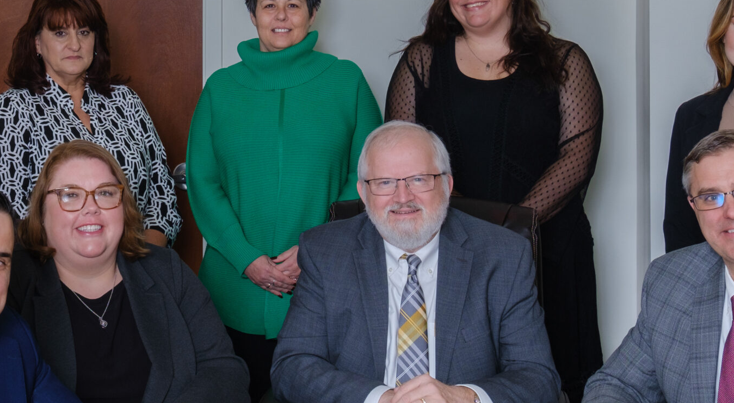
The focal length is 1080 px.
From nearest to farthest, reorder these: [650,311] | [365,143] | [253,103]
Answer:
[650,311], [365,143], [253,103]

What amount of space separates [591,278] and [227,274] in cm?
118

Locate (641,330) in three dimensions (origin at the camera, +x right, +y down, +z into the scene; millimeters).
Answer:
(601, 286, 2457)

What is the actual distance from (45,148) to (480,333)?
1.53m

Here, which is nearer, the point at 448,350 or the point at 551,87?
the point at 448,350

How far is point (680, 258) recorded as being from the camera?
8.13ft

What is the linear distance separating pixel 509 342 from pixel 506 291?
12 cm

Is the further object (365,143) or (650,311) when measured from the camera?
(365,143)

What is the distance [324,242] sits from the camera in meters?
2.78

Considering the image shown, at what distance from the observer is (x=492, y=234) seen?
277 cm

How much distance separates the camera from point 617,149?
4246 millimetres

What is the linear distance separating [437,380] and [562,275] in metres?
1.21

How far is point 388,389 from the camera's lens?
238cm

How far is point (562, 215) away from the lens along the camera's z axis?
352cm

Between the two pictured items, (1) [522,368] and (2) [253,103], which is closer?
(1) [522,368]

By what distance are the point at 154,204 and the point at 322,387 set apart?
1333 mm

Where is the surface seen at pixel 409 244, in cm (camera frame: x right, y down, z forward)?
(10, 11, 273)

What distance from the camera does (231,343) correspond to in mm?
2739

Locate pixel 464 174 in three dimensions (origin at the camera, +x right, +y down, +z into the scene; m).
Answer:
(0.30, -0.09, 3.48)

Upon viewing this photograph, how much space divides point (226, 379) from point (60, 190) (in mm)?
600

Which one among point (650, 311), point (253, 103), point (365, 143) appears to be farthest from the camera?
point (253, 103)

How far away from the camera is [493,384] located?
2444mm

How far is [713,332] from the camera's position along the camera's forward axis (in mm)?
2338
